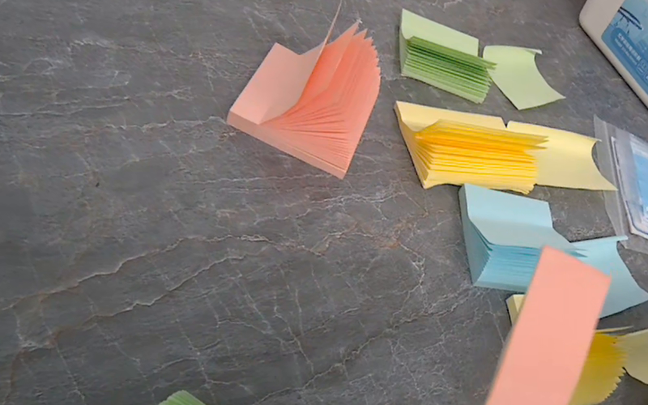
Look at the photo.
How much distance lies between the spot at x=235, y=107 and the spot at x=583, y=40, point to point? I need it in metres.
That's roughly 0.463 m.
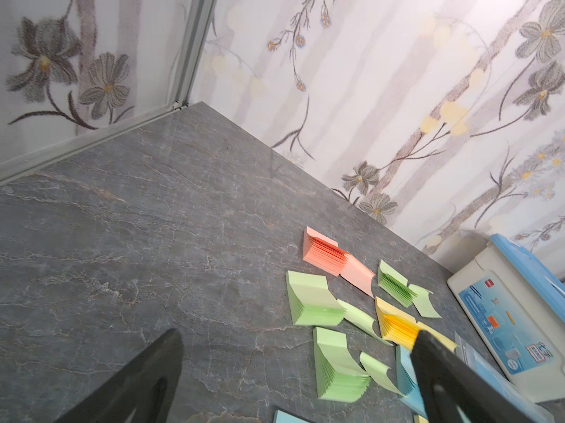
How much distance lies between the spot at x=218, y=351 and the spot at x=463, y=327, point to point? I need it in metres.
That's roughly 0.597 m.
